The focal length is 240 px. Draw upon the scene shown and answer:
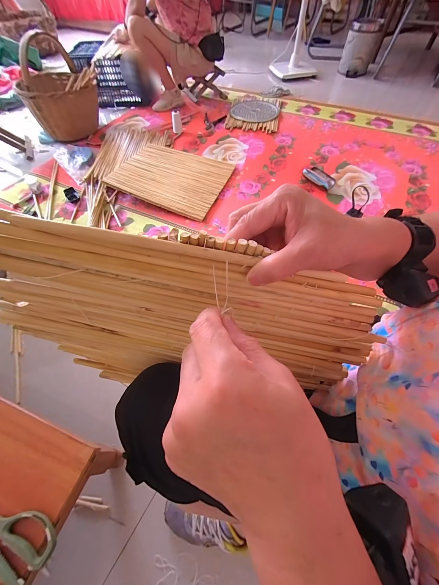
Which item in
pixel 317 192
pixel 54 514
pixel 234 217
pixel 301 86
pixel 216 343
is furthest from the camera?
pixel 301 86

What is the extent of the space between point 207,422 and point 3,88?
245.0 centimetres

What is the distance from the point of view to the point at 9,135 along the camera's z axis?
51.87 inches

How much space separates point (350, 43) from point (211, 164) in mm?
1528

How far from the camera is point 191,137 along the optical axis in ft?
4.52

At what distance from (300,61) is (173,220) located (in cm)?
178.0

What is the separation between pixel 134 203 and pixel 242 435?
3.844ft

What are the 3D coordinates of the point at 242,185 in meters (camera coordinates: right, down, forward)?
(0.109, -0.520, 1.162)

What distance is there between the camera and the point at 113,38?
1.40 metres

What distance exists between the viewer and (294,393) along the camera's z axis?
12.5 centimetres

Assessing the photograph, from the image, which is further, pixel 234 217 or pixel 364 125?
pixel 364 125

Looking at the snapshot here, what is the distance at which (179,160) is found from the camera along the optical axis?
1209mm

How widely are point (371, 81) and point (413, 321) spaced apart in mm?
2452

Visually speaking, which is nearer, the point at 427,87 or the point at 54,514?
the point at 54,514

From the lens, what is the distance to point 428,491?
0.17 m

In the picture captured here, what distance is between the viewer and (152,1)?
132.9cm

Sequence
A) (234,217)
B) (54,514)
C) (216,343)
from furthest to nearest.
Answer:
1. (54,514)
2. (234,217)
3. (216,343)

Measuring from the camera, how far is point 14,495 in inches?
14.74

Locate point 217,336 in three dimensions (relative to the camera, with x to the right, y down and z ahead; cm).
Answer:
(-0.1, 2.4, 12.8)

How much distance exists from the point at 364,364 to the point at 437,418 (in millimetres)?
122

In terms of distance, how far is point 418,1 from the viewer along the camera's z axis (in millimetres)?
1561

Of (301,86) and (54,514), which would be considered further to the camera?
(301,86)

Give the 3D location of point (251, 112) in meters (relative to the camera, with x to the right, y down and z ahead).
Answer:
(0.198, -1.112, 1.486)
